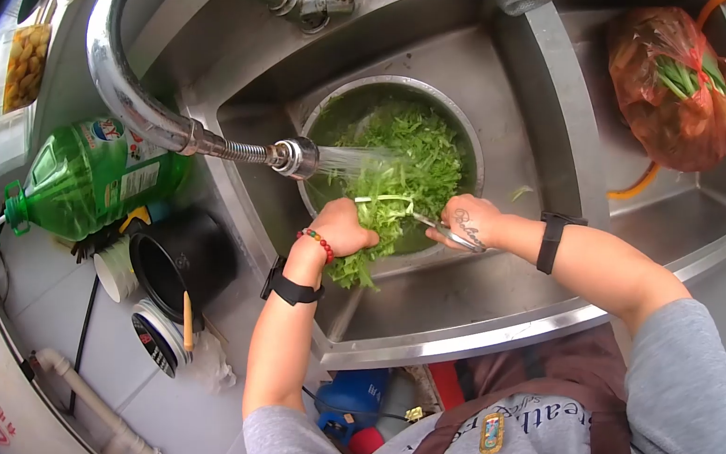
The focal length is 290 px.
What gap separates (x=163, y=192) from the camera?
51.0 centimetres

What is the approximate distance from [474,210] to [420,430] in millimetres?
286

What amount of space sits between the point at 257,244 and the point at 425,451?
1.434 ft

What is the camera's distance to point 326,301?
0.63 meters

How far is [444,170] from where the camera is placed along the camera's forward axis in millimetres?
549

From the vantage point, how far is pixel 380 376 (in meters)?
1.28

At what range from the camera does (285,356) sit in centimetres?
31.0

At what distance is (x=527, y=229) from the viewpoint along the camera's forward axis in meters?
0.31

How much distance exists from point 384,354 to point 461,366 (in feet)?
0.65

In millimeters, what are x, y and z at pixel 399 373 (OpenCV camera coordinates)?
(212, 870, 1549)

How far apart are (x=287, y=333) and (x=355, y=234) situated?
15.6 cm

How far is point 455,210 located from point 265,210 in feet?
1.34

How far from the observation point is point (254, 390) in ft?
0.95

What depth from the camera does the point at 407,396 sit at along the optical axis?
1480mm

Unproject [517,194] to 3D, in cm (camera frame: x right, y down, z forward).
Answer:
(34.7, -7.6, 58.3)

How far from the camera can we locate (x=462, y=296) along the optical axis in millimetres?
554

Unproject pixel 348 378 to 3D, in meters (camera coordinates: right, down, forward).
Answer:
(-0.074, 0.693, 1.191)

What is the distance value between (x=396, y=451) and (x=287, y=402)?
0.485 ft
